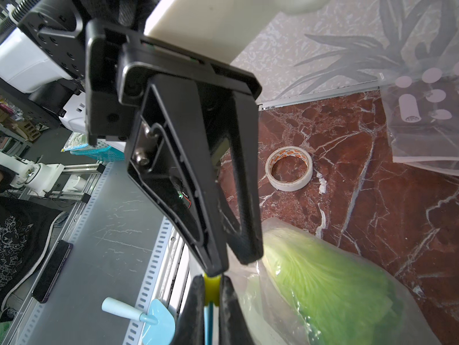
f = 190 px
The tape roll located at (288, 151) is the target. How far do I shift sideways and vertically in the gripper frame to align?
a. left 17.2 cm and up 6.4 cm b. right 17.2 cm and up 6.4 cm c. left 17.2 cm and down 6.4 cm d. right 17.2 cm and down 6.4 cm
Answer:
d
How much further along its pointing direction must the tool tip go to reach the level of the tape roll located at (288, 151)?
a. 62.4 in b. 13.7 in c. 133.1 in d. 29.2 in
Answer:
b
